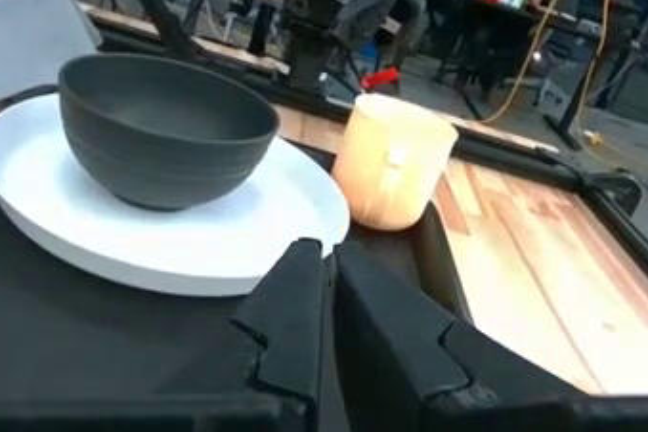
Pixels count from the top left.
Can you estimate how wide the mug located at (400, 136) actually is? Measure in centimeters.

7.9 centimeters

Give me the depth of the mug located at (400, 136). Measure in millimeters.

475 millimeters

